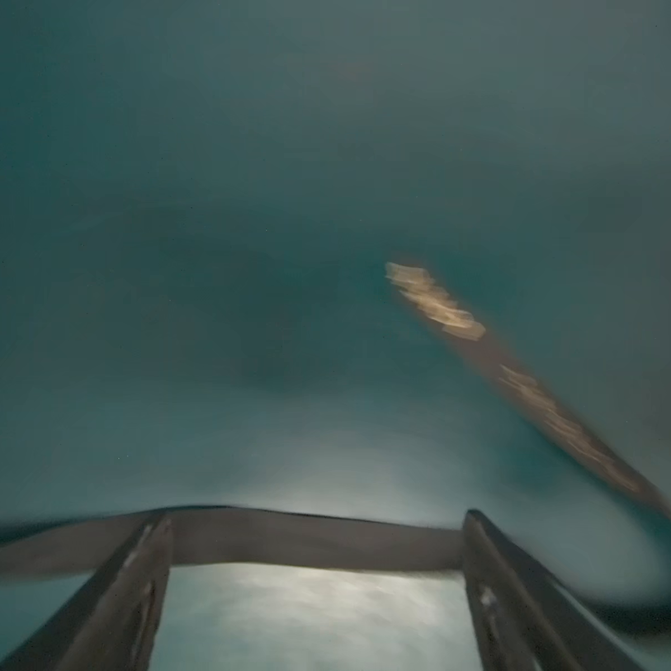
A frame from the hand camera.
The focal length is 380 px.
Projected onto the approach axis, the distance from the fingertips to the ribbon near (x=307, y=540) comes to 7.1 cm.
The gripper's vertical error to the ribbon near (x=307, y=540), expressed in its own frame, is 10.1 cm down.
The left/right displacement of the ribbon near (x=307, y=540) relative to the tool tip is 0.3 cm left.
